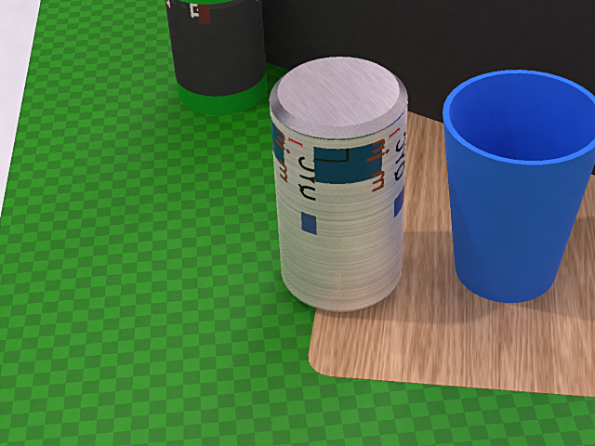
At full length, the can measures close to 0.132 m.
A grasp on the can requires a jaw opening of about 0.063 m.
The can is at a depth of 0.497 m.
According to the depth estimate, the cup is 0.502 m from the camera.
